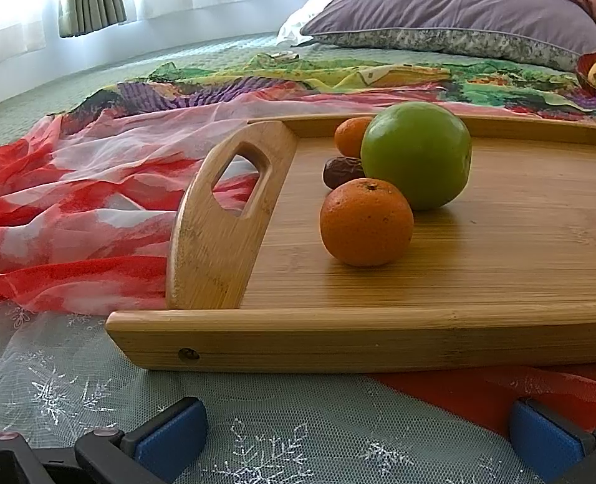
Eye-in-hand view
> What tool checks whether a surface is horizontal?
A spirit level.
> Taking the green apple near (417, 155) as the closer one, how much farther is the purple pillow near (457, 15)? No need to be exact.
620 mm.
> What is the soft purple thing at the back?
A pillow.
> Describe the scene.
A wooden tray holding a few pieces of fruit rests on a bed covered with colorful fabrics. A purple pillow lies in the background, and blue-padded gripper fingers show at the bottom edge.
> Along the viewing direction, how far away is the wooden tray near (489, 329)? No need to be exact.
138 mm.
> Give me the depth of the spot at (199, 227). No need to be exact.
204 mm.
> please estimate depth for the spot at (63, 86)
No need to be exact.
1186 mm.
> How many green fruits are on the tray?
There is one green fruit on the tray.
